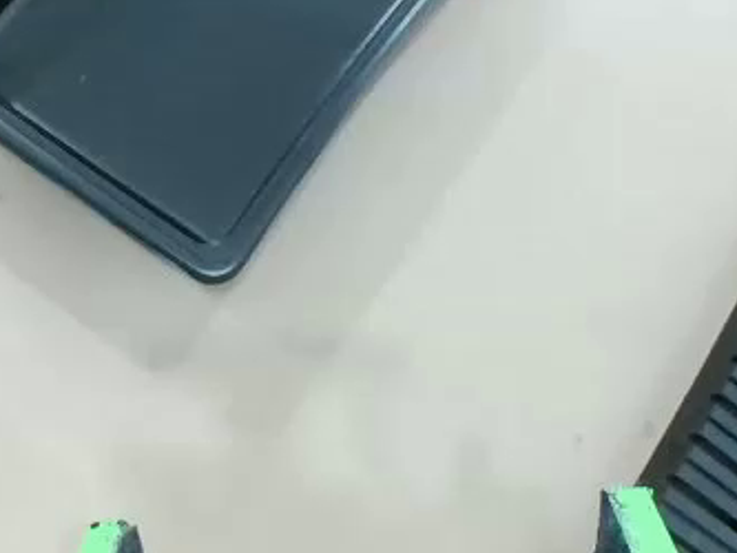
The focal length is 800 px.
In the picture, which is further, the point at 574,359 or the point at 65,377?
the point at 574,359

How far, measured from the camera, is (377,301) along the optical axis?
0.840ft

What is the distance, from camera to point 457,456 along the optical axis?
25.1 cm

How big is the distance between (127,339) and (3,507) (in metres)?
0.068

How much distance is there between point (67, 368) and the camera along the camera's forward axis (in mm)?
239

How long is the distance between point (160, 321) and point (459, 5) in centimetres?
15.2

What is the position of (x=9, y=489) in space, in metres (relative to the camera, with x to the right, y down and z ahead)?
(-0.114, 0.066, 0.230)

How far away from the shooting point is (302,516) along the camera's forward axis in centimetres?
24.2

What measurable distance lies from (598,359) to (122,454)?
0.520 ft

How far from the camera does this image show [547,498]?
0.253 meters

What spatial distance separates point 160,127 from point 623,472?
0.631 ft

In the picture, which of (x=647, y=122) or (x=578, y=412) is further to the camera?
(x=647, y=122)

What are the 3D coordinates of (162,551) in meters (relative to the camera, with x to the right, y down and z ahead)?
(-0.065, 0.085, 0.234)

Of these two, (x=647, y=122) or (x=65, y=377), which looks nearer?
(x=65, y=377)

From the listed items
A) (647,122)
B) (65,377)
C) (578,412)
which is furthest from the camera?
(647,122)

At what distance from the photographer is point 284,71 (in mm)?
263

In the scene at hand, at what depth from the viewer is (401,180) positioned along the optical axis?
0.264 m

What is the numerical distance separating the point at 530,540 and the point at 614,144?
0.142 meters

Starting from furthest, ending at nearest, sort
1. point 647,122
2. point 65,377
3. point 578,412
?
point 647,122 > point 578,412 > point 65,377

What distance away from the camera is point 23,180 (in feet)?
0.811

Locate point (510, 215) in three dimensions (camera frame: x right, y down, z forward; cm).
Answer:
(4.7, -2.1, 26.7)

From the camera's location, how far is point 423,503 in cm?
24.7
